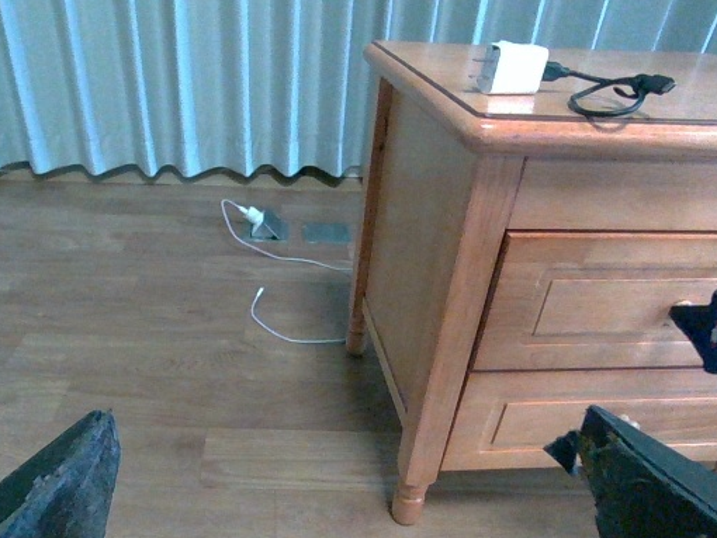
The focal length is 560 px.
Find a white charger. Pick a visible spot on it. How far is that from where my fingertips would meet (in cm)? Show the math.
Where the fingertips would meet: at (334, 439), depth ~ 10.2 cm
White charger: at (515, 66), depth ~ 44.8 cm
Ahead = object depth - fingertip depth = 44.8 - 10.2 = 34.6 cm
Right of the fingertips ~ 17.6 cm
Down from the fingertips ~ -22.7 cm
Distance = sqrt(ahead**2 + right**2 + down**2) = sqrt(34.6**2 + 17.6**2 + (-22.7)**2) = 45.0 cm
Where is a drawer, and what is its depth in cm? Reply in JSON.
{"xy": [581, 299], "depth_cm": 51.0}
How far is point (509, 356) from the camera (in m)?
0.54
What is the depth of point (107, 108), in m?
1.59
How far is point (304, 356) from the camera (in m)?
1.01
